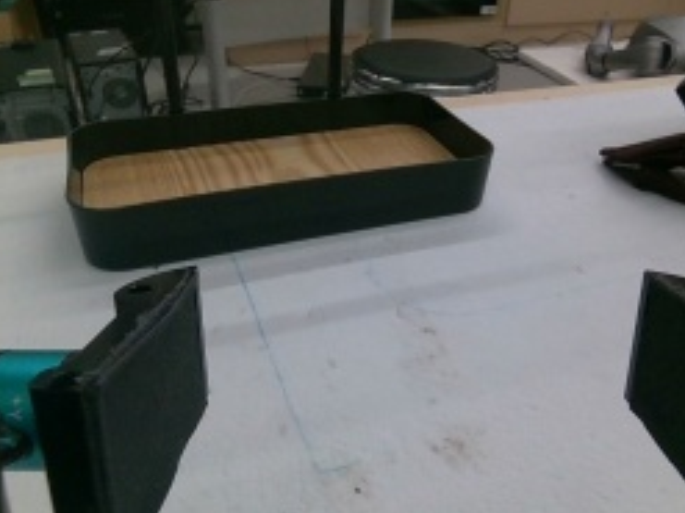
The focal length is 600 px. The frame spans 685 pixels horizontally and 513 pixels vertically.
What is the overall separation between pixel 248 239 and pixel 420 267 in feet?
0.262

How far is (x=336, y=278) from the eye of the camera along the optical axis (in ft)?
0.871

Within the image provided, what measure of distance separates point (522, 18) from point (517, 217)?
2.780 m

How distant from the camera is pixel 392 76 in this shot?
1193mm

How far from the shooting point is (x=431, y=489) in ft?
0.587

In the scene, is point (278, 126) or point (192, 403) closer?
point (192, 403)

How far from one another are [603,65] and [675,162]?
2.300 metres

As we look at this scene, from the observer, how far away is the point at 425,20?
9.206 feet

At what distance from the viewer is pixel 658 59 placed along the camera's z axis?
2.145 metres

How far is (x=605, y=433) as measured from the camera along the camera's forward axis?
0.196 meters

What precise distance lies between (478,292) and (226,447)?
126 millimetres

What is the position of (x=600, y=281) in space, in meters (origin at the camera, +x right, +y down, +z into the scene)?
(0.116, 0.011, 0.267)

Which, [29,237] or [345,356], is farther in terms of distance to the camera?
[29,237]

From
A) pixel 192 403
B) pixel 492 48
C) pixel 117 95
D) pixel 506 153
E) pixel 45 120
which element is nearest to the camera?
pixel 192 403

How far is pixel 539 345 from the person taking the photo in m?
0.231

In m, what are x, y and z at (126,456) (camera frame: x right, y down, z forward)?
(-0.026, 0.024, 0.071)

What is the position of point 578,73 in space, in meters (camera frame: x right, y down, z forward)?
(0.970, -0.752, 2.468)

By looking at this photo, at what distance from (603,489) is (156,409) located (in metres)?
0.153

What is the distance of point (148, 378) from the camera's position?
0.078 metres

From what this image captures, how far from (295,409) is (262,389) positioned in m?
0.015

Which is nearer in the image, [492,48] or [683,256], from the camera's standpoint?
[683,256]

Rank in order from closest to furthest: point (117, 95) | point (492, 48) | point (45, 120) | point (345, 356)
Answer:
point (345, 356) < point (45, 120) < point (117, 95) < point (492, 48)

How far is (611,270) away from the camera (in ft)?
0.898
